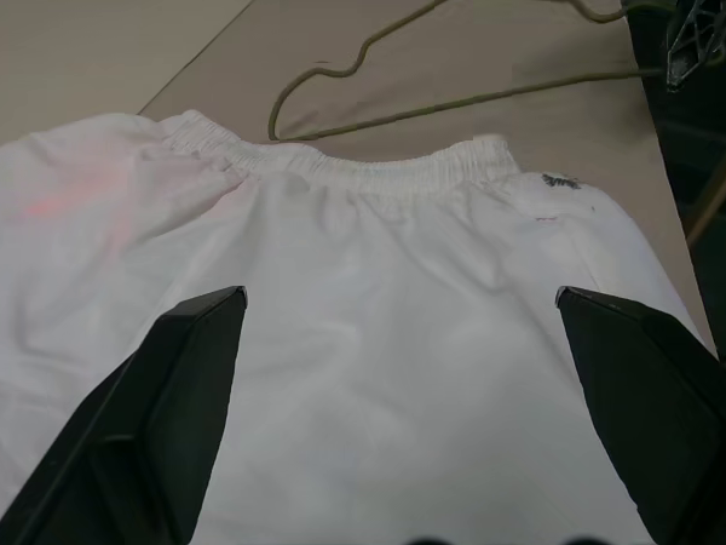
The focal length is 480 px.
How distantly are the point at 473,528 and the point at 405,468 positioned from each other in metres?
0.03

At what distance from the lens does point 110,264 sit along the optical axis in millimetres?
254

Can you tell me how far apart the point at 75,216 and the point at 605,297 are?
0.29 metres

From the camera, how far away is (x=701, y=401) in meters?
0.06

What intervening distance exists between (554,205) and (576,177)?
79 mm

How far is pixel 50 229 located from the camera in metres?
0.28

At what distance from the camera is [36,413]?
0.20 metres

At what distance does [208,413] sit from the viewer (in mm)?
80

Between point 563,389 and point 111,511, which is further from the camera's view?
point 563,389

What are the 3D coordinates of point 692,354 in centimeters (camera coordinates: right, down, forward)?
(4.9, 1.2, 7.1)

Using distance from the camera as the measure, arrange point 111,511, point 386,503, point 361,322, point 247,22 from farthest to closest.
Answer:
point 247,22 → point 361,322 → point 386,503 → point 111,511

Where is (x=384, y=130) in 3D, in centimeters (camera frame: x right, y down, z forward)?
(1.5, -9.9, 33.1)

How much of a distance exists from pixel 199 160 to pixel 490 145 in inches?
7.09

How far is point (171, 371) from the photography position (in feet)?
0.22

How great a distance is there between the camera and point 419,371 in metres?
0.20

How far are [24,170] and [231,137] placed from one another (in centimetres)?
14.5

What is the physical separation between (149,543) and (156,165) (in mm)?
276

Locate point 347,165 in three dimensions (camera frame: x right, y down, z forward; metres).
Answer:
(-0.009, -0.063, 0.279)

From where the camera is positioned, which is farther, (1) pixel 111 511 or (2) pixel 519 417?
(2) pixel 519 417

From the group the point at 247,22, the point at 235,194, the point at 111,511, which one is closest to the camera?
the point at 111,511

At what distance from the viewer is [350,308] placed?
0.23 meters

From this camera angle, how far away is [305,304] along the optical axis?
0.750ft

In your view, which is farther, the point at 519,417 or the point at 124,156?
the point at 124,156
